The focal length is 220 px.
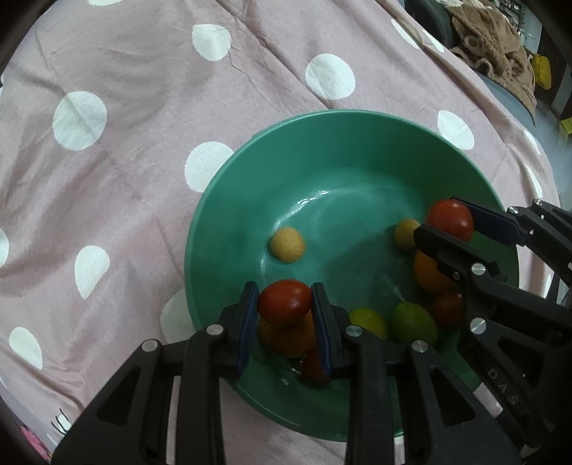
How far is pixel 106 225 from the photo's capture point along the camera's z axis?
0.666 ft

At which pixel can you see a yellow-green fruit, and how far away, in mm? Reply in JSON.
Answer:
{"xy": [368, 320], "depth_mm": 127}

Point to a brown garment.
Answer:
[493,54]

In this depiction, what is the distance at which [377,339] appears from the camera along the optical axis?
0.232ft

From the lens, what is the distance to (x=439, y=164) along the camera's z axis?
0.136 meters

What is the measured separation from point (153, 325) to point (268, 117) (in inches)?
10.41

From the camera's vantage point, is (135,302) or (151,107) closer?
(135,302)

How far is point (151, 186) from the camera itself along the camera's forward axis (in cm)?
22.7

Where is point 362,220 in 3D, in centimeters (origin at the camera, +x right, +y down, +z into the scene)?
(6.8, -1.2, 18.6)

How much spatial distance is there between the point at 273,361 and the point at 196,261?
0.081 m

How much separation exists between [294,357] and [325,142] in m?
0.161

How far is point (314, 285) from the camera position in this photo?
0.114 metres

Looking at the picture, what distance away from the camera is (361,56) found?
21.5 cm

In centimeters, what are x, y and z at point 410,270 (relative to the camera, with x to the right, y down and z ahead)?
(10.4, 3.0, 16.1)

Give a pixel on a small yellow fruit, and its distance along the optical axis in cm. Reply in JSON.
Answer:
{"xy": [286, 245], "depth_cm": 16.7}

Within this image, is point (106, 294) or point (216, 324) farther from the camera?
point (106, 294)

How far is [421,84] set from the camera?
21.9 cm

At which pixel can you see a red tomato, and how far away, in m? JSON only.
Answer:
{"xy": [285, 301], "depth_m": 0.108}

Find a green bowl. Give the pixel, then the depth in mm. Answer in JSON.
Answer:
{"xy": [228, 200], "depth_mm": 139}

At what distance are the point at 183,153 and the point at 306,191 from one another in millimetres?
167

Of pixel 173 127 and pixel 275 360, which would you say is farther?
pixel 173 127

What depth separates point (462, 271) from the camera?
74 millimetres
